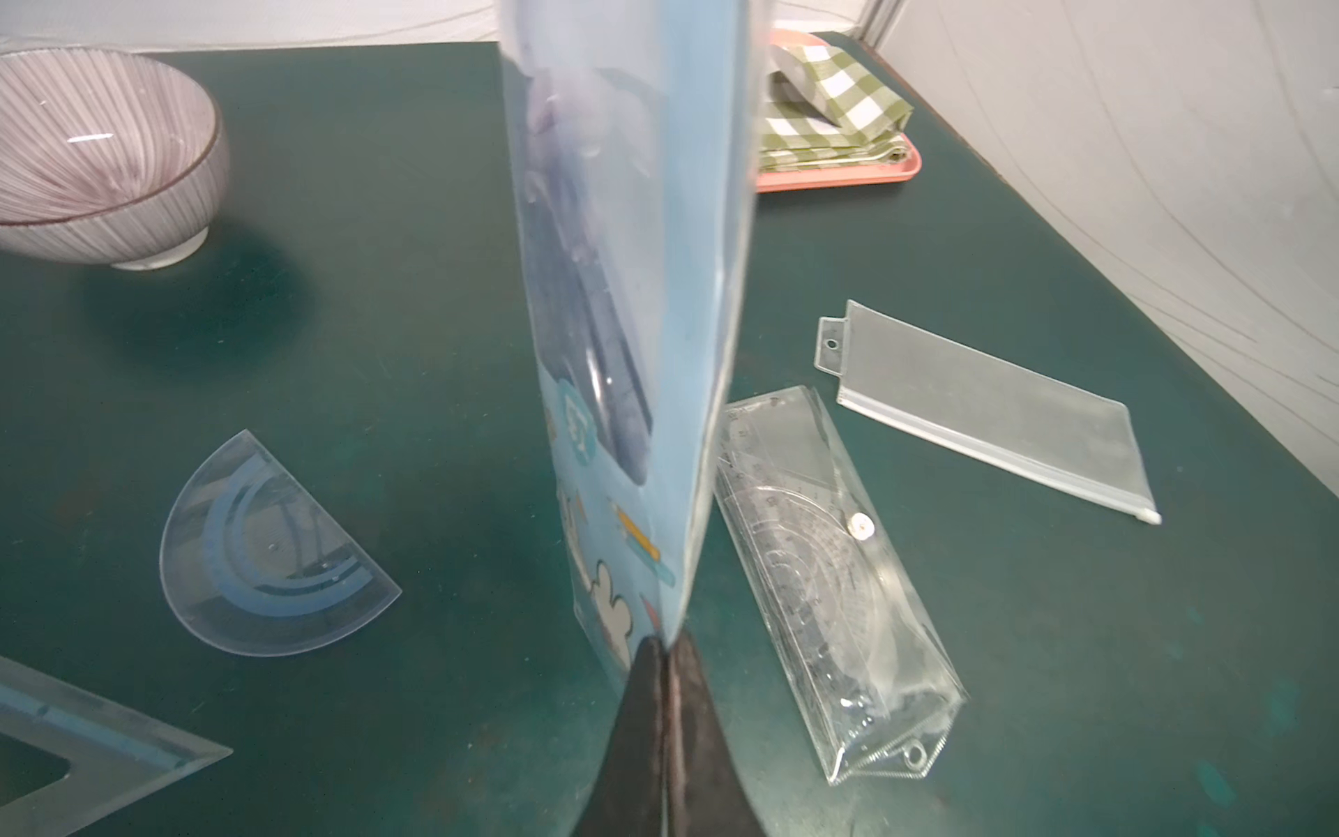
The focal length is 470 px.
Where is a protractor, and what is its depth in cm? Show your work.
Pixel: (268, 558)
Opposite edges: (181, 491), (328, 643)
Size in pixels = sqrt((328 - 181)**2 + (643 - 491)**2) = 211 px
Real size ~ 9.2 cm
Distance = focal length * real size / size in pixels = 470 * 9.2 / 211 = 20.5 cm
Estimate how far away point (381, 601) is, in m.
0.198
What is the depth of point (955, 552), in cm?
26.8
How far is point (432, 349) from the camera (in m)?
0.258
